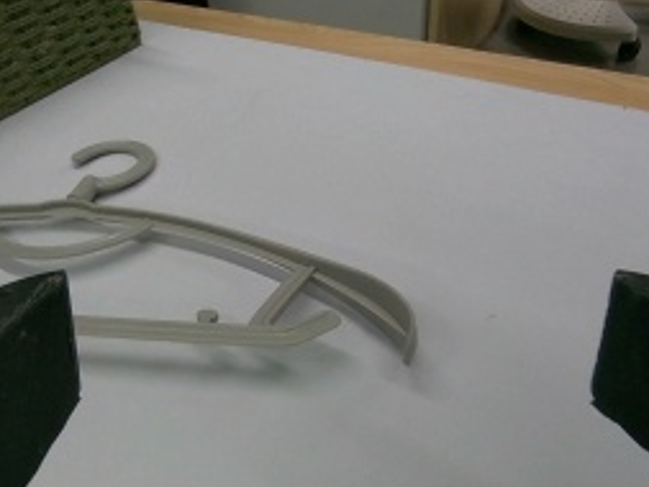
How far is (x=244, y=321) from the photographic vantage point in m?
0.270

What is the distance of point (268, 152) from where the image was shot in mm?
381

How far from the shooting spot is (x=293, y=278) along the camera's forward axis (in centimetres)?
27.0

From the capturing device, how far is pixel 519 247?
0.299 meters

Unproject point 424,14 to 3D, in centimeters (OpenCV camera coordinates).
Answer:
(26.1, -60.4, 150.2)

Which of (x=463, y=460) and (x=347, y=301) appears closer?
(x=463, y=460)

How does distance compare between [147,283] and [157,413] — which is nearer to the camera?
[157,413]

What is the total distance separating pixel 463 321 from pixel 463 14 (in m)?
1.585

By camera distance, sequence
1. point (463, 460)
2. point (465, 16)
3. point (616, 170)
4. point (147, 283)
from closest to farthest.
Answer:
point (463, 460) → point (147, 283) → point (616, 170) → point (465, 16)

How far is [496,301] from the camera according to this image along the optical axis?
0.272 metres

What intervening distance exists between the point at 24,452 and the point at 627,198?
33.1cm

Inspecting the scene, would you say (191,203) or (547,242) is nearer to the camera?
(547,242)

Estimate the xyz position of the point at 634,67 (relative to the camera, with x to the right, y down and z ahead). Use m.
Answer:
(0.898, -0.510, 1.693)

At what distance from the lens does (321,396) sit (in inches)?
9.36

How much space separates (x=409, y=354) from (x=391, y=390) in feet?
0.056

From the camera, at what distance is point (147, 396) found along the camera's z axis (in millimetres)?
241

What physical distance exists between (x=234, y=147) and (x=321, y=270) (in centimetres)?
15.5

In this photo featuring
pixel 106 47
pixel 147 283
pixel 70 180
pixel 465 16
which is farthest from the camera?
pixel 465 16

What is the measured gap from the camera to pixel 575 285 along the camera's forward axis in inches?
10.88

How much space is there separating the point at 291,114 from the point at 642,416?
36.2 cm

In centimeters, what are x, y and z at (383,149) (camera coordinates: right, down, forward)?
(3.8, -6.2, 37.5)

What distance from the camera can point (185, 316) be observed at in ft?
0.901

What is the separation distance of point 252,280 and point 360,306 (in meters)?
0.064
